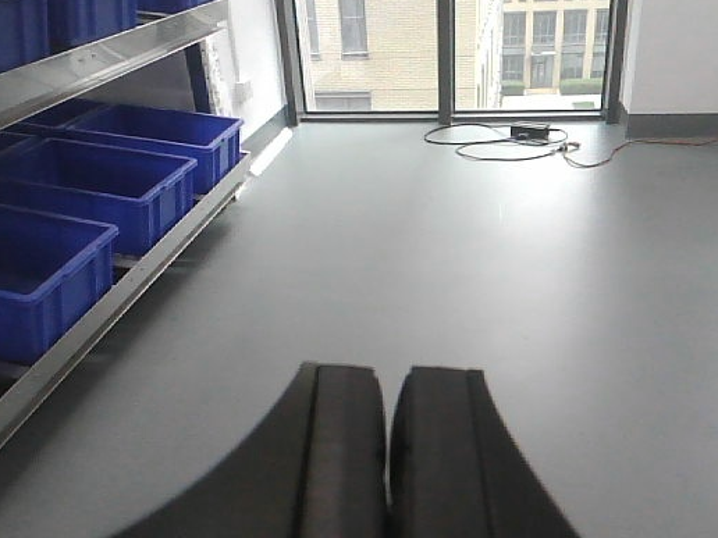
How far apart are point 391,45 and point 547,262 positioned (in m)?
1.876

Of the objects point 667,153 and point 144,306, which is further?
point 667,153

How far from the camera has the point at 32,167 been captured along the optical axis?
6.811 feet

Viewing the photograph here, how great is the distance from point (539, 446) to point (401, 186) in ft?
5.112

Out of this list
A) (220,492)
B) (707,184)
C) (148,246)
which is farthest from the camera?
(707,184)

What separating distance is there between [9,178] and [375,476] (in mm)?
1964

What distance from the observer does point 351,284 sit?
2032 mm

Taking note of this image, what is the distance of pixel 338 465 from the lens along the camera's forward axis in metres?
0.098

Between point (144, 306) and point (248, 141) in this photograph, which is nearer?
point (144, 306)

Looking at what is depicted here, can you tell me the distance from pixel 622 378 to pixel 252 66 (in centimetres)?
230.9

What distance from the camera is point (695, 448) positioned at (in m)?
1.310

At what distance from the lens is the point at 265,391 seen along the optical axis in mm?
1595

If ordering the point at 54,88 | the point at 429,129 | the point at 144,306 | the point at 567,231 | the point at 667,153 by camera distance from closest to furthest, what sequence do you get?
the point at 54,88
the point at 144,306
the point at 567,231
the point at 667,153
the point at 429,129

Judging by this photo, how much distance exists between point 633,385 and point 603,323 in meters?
0.259

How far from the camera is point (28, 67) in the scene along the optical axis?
1.406m

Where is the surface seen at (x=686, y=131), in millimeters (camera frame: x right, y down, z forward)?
(1421, -599, 2960)

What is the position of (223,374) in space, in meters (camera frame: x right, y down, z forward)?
(-0.328, 0.256, 1.668)

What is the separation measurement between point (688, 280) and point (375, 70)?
2170 mm

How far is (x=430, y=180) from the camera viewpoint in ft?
9.115

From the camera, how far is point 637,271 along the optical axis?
1.942 meters

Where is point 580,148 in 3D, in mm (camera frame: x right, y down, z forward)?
(966, -528, 2968)

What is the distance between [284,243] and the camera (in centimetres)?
233.9

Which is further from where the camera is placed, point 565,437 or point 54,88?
point 54,88
